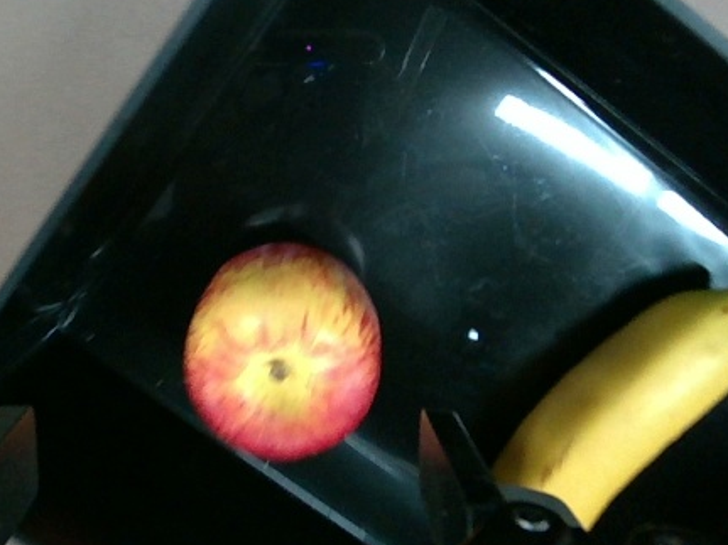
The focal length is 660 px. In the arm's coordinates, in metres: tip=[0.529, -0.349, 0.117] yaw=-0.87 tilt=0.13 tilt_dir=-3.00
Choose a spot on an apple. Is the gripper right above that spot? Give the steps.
Apple: pixel (284, 329)
Spot straight below the gripper: (251, 345)
Offset right in the picture: about 0.012 m
Offset up in the picture: about 0.006 m
Picture right, in the arm's axes = (cos(yaw), sin(yaw)) = (cos(-0.87), sin(-0.87)) = (0.645, -0.764)
Picture up, in the arm's axes = (-sin(yaw), cos(yaw)) = (0.764, 0.645)
Move = offset right * picture right + offset up * picture up = 0.012 * (0.645, -0.764) + 0.006 * (0.764, 0.645) = (0.012, -0.005) m
Target = tip + move = (0.529, -0.349) + (0.012, -0.005) = (0.541, -0.354) m
Distance to move = sqrt(0.012^2 + (-0.005)^2) = 0.013 m
Lined up (within 0.02 m)? 0.013 < 0.02, so yes
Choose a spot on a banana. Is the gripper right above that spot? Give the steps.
Banana: pixel (659, 375)
Spot straight below the gripper: (251, 345)
Offset right in the picture: about 0.152 m
Offset up in the picture: about -0.023 m
Picture right, in the arm's axes = (cos(yaw), sin(yaw)) = (cos(-0.87), sin(-0.87)) = (0.645, -0.764)
Picture up, in the arm's axes = (-sin(yaw), cos(yaw)) = (0.764, 0.645)
Move = offset right * picture right + offset up * picture up = 0.152 * (0.645, -0.764) + (-0.023) * (0.764, 0.645) = (0.080, -0.131) m
Target = tip + move = (0.529, -0.349) + (0.080, -0.131) = (0.609, -0.480) m
Distance to move = sqrt(0.080^2 + (-0.131)^2) = 0.153 m
Lined up (within 0.02 m)? 0.153 >= 0.02, so no
